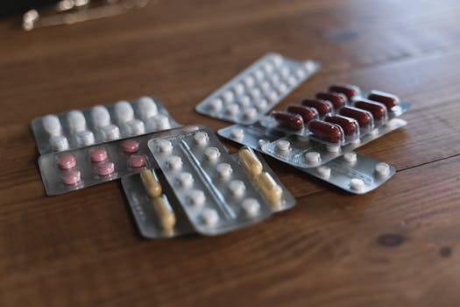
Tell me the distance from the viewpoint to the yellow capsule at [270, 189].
452 mm.

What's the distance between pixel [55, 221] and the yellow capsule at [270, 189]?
119 mm.

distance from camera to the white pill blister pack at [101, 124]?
525 mm.

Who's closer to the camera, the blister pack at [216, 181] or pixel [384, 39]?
The blister pack at [216, 181].

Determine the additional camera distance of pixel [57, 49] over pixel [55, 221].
209 mm.

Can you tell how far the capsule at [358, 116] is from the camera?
498 mm.

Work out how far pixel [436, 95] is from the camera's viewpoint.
563 mm.

